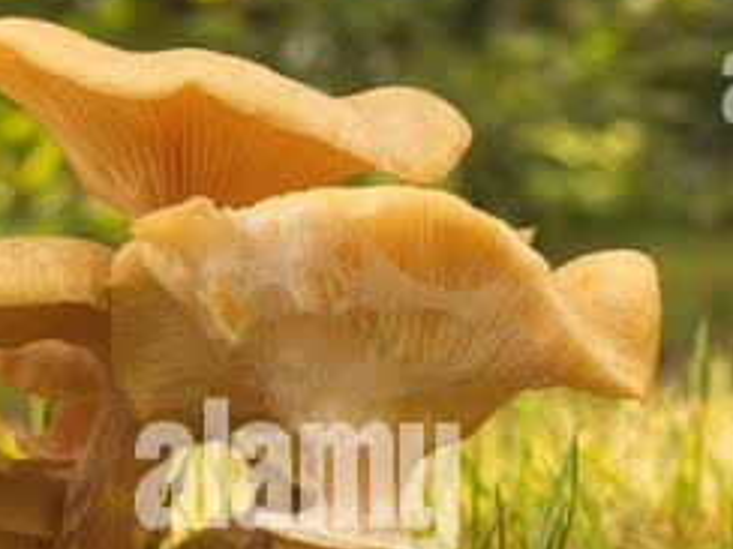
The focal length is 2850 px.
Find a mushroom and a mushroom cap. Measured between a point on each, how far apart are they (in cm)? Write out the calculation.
Mushroom: at (136, 175), depth ≈ 44.1 cm
Mushroom cap: at (368, 313), depth ≈ 40.8 cm
Offset across the image ≈ 4.2 cm
Depth offset = 44.1 - 40.8 = 3.3 cm
Distance = sqrt(offset across the image^2 + depth offset^2) = sqrt(4.2^2 + 3.3^2) = 5.3 cm
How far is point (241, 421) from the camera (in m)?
0.442
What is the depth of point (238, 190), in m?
0.436
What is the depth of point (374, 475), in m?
0.422
